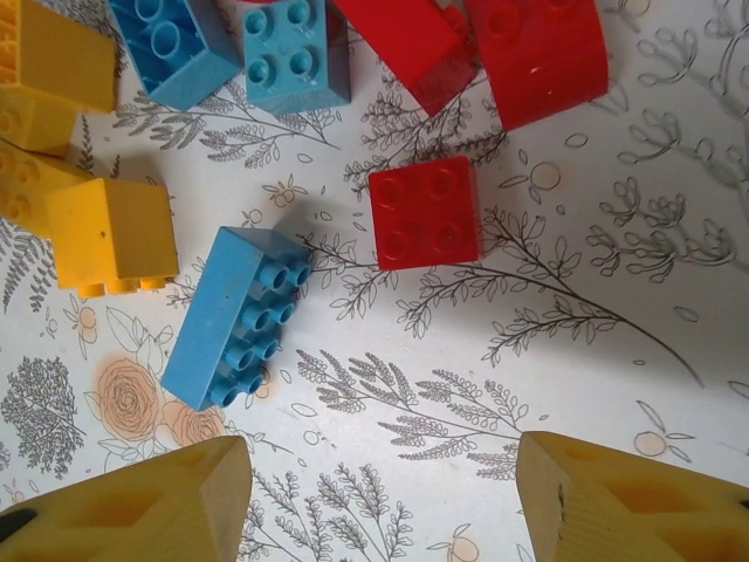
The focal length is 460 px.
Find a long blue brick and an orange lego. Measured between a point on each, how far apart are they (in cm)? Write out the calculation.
Long blue brick: pixel (178, 41), depth ≈ 16.2 cm
Orange lego: pixel (110, 225), depth ≈ 16.7 cm
Difference across the image ≈ 7.0 cm
Depth difference = 16.7 - 16.2 = 0.5 cm
Straight-line distance = √(difference across the image² + depth difference²) = √(7.0² + 0.5²) = 7.0 cm
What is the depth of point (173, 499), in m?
0.07
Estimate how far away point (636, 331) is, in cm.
14.0
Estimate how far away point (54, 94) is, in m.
0.17
